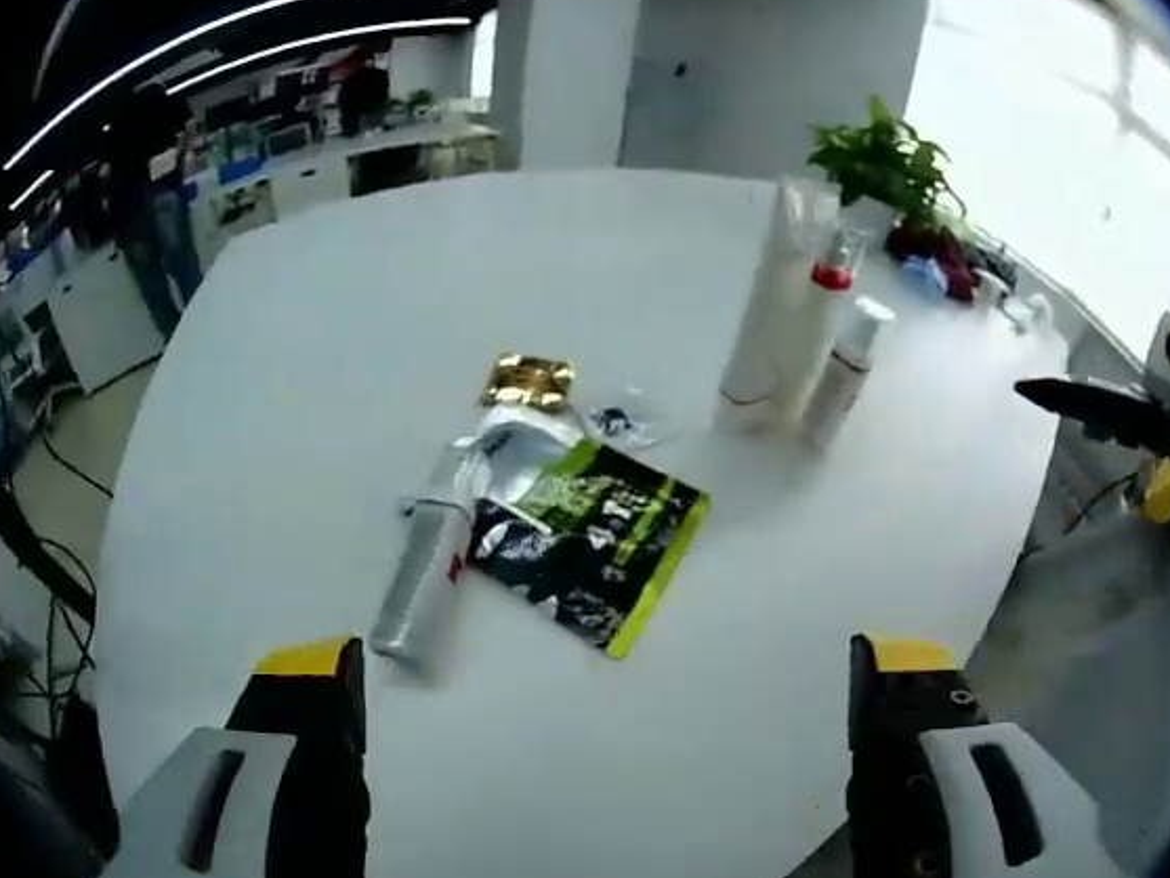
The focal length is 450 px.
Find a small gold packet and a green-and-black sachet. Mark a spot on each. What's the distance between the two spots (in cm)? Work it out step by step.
Small gold packet: at (528, 381), depth ≈ 33.6 cm
Green-and-black sachet: at (582, 545), depth ≈ 23.9 cm
Difference in the image plane ≈ 11.4 cm
Depth difference = 33.6 − 23.9 = 9.7 cm
Total distance = √(difference in the image plane² + depth difference²) = √(11.4² + 9.7²) = 15.0 cm
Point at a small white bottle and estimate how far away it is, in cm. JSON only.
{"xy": [845, 366], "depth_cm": 25.4}
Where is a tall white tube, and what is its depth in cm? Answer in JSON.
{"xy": [769, 293], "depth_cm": 23.2}
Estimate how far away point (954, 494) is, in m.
0.294
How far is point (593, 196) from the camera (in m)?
0.764
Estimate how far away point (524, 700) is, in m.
0.181
